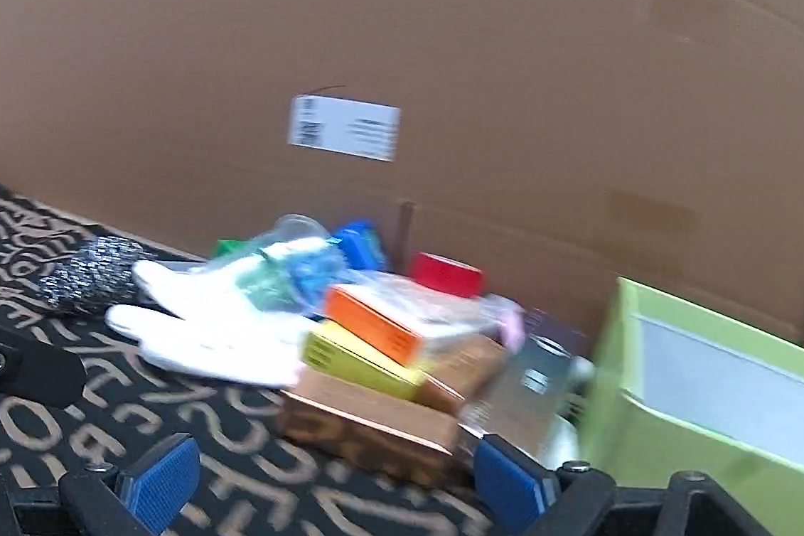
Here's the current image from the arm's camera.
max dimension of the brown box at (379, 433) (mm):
79
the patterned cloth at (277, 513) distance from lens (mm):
191
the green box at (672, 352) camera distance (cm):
27
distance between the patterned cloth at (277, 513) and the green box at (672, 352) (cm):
25
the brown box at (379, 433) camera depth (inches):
9
